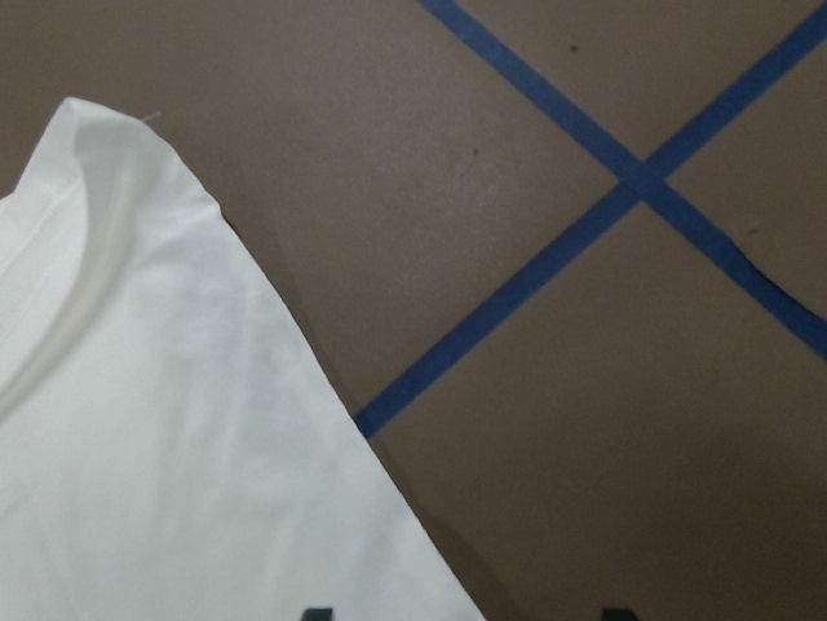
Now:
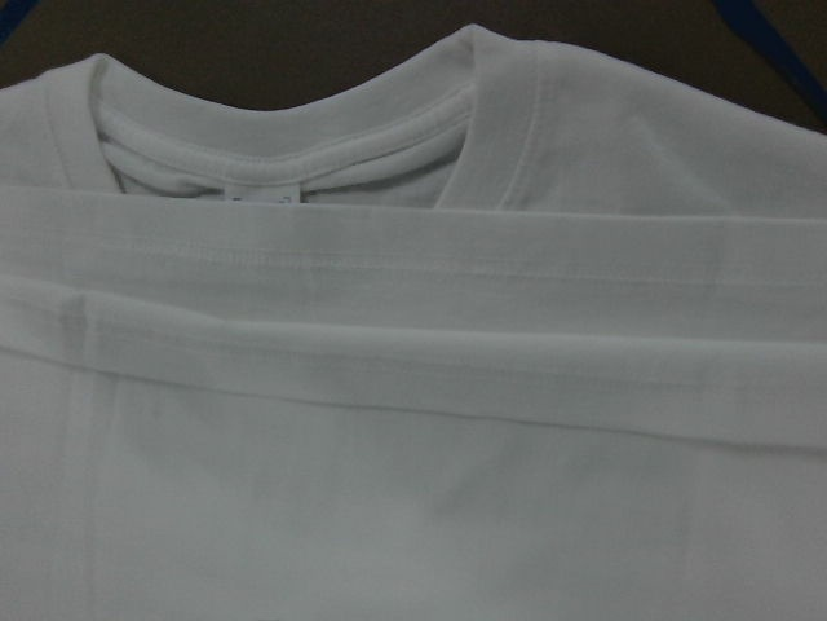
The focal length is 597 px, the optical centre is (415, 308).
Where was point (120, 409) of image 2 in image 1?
out of view
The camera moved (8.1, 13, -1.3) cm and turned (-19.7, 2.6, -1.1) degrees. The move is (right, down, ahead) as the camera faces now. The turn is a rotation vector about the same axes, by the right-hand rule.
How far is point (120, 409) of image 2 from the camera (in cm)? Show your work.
Match in image 1: out of view, so can't triangulate
Depth ≈ 24.8 cm
